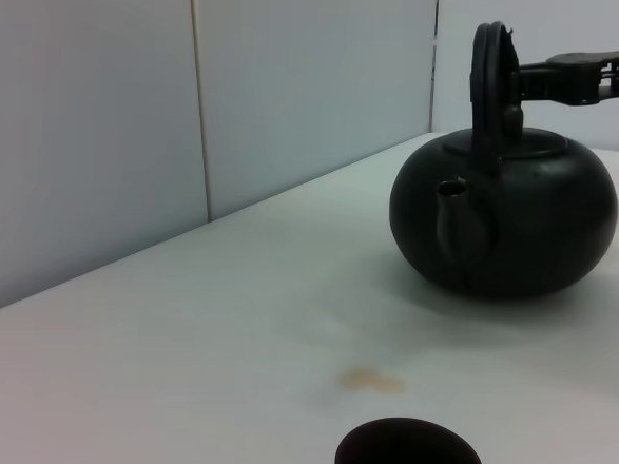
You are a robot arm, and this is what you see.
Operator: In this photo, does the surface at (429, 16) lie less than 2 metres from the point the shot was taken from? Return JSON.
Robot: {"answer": true}
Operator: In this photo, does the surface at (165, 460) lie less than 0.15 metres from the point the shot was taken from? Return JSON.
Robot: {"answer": false}
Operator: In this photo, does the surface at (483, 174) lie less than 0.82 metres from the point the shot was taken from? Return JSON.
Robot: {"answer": true}
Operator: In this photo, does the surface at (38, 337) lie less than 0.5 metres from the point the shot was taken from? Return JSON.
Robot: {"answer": true}
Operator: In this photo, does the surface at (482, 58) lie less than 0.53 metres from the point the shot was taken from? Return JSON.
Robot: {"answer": true}
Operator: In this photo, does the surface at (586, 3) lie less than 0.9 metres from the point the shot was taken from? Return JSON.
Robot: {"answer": true}
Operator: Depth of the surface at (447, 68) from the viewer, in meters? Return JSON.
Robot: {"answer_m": 0.805}
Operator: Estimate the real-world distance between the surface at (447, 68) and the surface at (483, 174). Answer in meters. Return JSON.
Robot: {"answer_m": 0.487}
